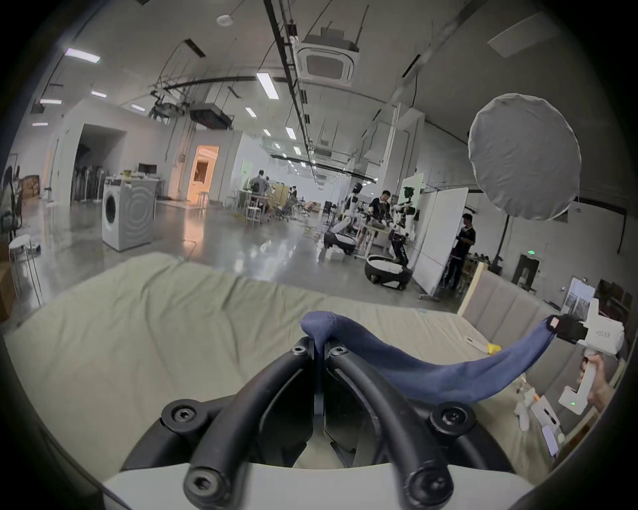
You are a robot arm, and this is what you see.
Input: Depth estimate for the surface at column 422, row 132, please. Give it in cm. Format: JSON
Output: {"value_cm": 467}
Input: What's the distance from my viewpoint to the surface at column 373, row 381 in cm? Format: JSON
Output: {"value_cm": 6}
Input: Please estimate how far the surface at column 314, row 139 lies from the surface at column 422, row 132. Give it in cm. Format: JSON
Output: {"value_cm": 408}
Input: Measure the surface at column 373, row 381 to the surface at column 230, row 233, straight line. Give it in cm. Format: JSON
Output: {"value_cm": 387}
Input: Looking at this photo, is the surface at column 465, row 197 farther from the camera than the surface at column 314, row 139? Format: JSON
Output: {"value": false}
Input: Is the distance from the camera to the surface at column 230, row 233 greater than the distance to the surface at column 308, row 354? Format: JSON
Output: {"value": true}
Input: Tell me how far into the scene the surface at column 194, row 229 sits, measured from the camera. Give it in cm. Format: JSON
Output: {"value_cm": 308}
